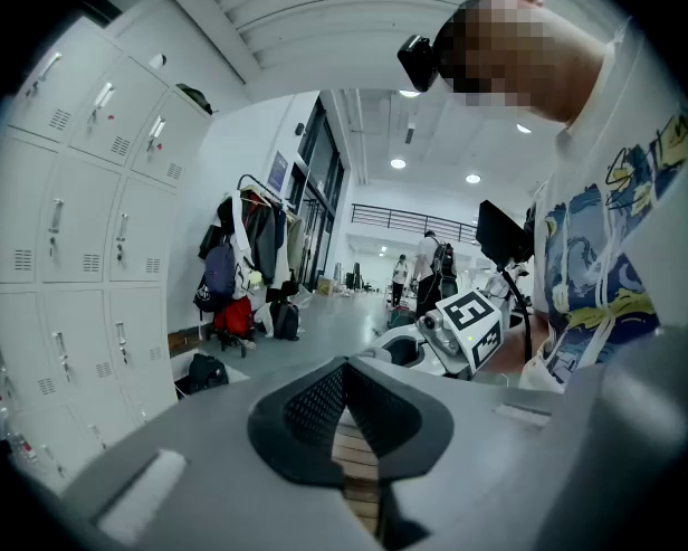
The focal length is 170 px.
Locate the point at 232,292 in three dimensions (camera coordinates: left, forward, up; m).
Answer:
(0.808, 1.100, -0.121)

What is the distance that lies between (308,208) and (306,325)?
8.389ft

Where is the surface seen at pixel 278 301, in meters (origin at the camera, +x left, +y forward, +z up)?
(0.719, 1.778, -0.282)

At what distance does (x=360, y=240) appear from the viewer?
6194 mm

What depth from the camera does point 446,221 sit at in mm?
5216

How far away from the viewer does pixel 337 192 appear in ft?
16.83

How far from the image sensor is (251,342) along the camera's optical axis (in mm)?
1386

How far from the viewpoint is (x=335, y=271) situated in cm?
564.2

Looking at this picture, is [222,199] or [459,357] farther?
[222,199]

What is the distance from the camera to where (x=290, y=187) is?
279.6 cm

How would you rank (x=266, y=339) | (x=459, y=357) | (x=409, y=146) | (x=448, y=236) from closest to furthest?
(x=459, y=357) → (x=266, y=339) → (x=409, y=146) → (x=448, y=236)

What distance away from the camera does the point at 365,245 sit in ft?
20.79

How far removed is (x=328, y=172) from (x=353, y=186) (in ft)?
5.78

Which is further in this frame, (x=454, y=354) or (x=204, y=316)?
(x=204, y=316)

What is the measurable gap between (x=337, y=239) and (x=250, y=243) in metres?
4.20

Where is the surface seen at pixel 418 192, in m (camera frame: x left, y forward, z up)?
(-2.637, 5.384, 2.960)

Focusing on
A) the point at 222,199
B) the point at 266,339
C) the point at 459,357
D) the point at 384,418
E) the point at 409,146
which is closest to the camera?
the point at 384,418

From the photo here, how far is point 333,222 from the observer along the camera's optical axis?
5342 mm

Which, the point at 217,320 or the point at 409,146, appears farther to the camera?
the point at 409,146

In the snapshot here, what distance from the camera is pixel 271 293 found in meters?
2.17

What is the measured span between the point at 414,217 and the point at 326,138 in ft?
12.39

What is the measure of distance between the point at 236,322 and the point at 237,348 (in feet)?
0.86

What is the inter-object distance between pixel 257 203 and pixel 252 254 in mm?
465
